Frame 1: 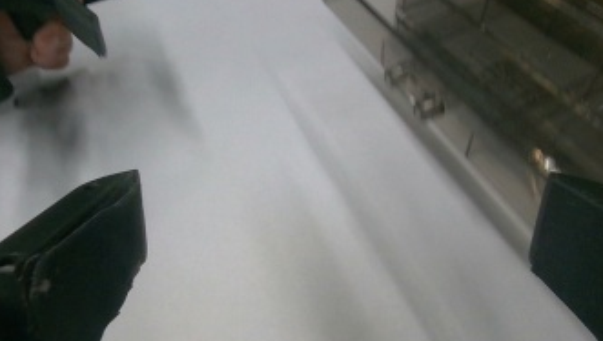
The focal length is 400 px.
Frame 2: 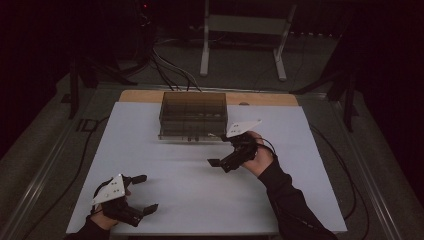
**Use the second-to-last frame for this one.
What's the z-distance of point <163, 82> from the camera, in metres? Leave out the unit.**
0.332

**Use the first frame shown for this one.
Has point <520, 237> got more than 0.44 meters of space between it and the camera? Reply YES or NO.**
NO

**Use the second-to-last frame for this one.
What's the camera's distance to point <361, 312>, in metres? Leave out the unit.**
0.211

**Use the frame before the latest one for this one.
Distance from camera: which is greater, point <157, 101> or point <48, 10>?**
point <157, 101>

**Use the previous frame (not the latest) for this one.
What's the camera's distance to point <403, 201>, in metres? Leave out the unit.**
0.247

